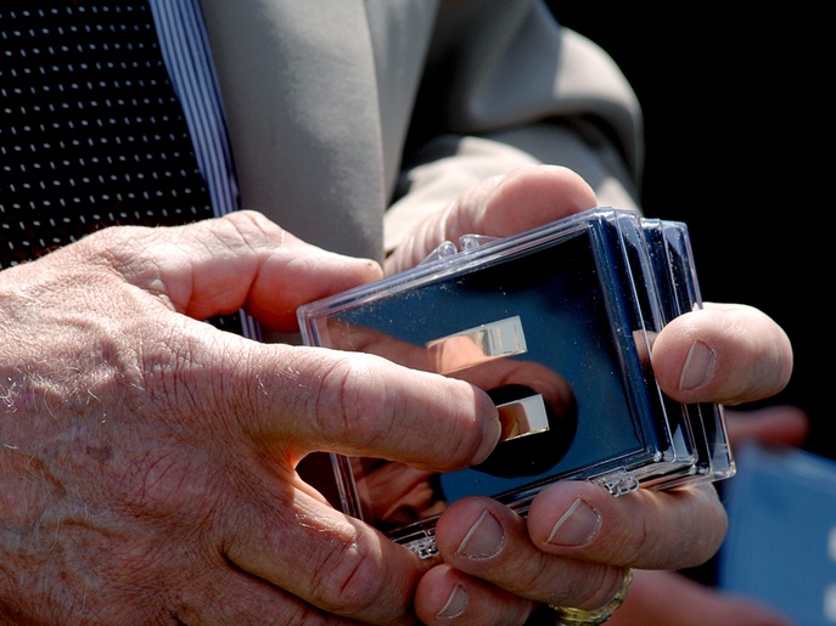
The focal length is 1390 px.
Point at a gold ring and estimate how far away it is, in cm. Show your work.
Position in the image: (595, 613)
Endpoints: (562, 624), (633, 579)
Size in the image = √((633 - 562)² + (624 - 579)²) = 84 px
Real size ≈ 1.9 cm
Depth = focal length · real size / size in the image = 1390 · 1.9 / 84 = 31.4 cm
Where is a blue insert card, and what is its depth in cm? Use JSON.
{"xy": [823, 536], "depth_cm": 48.8}
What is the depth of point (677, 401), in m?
0.263
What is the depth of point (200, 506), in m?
0.257
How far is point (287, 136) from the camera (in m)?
0.317
